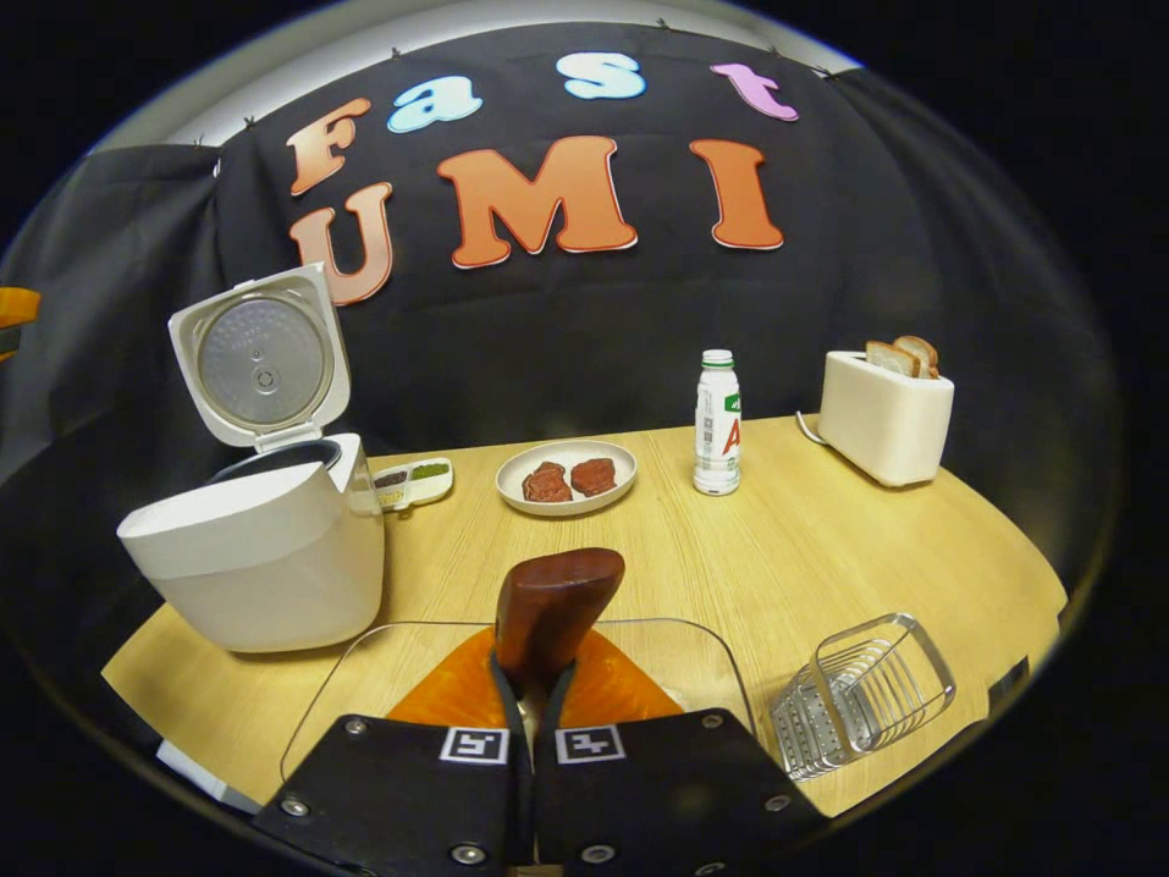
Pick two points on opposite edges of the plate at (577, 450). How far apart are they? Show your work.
Physical size: about 20.5 cm
Edge pixels: (497, 485), (637, 470)
Size in pixels = sqrt((637 - 497)^2 + (485 - 470)^2) = 141 px
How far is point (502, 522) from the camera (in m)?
0.49
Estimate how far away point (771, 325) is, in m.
0.63
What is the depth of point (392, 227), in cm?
67.7
